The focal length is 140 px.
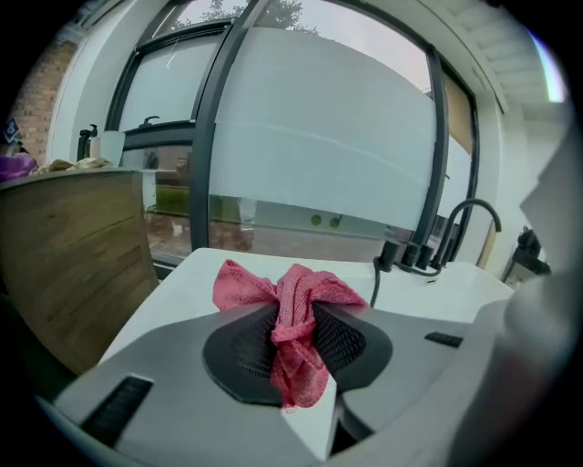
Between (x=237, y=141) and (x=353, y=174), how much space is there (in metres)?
0.686

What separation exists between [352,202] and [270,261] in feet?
2.313

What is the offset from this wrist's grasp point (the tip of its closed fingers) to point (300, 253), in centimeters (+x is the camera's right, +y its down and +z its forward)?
(3.9, 9.3, 78.9)

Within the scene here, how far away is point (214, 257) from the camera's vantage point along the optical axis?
0.880 feet

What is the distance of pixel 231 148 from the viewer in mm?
638

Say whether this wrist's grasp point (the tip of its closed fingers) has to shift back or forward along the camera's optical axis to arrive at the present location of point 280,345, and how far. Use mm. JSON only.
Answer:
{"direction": "back", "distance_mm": 22}

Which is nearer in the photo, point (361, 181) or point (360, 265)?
point (360, 265)

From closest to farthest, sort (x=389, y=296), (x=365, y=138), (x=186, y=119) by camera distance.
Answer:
(x=389, y=296) < (x=186, y=119) < (x=365, y=138)

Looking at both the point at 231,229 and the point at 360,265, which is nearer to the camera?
the point at 360,265

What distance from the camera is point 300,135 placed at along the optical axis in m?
0.653

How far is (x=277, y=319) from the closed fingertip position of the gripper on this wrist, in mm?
30

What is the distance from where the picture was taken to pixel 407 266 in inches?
13.26

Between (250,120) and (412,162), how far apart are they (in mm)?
1104

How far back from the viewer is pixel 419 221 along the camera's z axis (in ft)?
2.994

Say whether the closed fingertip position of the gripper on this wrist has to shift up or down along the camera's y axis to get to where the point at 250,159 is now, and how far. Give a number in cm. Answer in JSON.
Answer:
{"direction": "up", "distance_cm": 43.9}

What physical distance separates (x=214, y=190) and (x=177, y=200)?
283mm

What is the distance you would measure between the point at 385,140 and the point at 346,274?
918 mm

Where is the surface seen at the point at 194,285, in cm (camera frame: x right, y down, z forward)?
(-16.8, 9.2, 19.6)

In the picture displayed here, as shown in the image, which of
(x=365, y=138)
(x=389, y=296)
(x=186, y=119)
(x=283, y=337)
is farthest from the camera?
(x=365, y=138)

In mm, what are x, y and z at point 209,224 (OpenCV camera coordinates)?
(-519, -38, 773)

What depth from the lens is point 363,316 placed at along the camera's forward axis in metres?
0.068

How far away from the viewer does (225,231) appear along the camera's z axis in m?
0.802

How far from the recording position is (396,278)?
0.305m

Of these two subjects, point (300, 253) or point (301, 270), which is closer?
point (301, 270)

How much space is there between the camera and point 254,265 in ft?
0.894

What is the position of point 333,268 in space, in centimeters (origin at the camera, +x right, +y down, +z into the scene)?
(9.3, 8.6, 30.2)

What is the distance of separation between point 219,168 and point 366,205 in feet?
2.997
